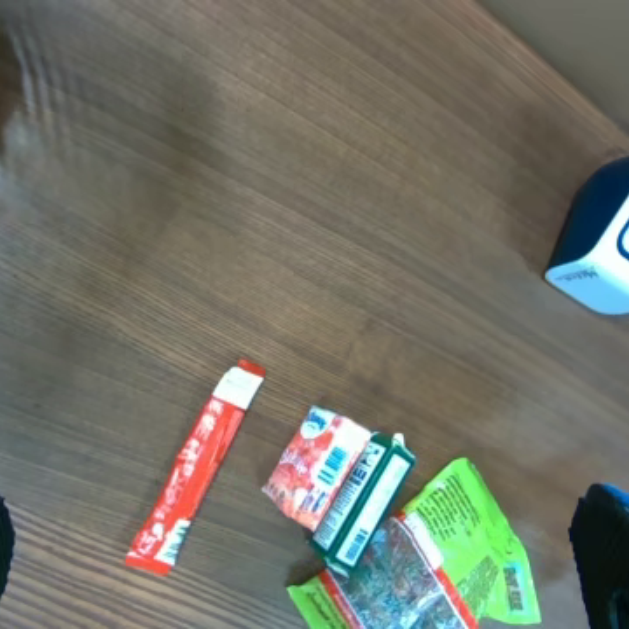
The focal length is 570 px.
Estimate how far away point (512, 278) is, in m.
0.484
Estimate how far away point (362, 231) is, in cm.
43.6
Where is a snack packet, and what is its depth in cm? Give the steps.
Position in the image: (325, 446)
Edge pixels: (285, 515), (343, 417)
Apparent size = √((343 − 285)² + (515 − 417)²) = 114 px
True size ≈ 7.3 cm
Depth = focal length × true size ÷ apparent size = 570 × 7.3 ÷ 114 = 36.5 cm
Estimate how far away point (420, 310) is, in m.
0.452
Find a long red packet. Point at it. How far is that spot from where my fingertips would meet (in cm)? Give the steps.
Where the fingertips would meet: at (289, 516), depth ≈ 9.5 cm
Long red packet: at (156, 547), depth ≈ 37.3 cm
Ahead = object depth − fingertip depth = 37.3 − 9.5 = 27.8 cm
Right of the fingertips ≈ -9.0 cm
Down from the fingertips ≈ 12.0 cm
Straight-line distance = √(ahead² + right² + down²) = √(27.8² + (-9.0)² + 12.0²) = 31.6 cm
